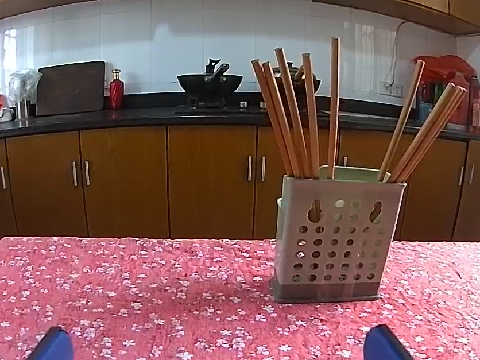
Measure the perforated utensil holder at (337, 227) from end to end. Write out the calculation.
Physical size ≈ 15.4 cm
Opposite edges: (333, 300), (344, 167)
Size in the image = √((344 − 333)² + (300 − 167)²) = 133 px
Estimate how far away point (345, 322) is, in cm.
35.1
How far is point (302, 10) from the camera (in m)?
1.760
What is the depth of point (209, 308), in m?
0.379
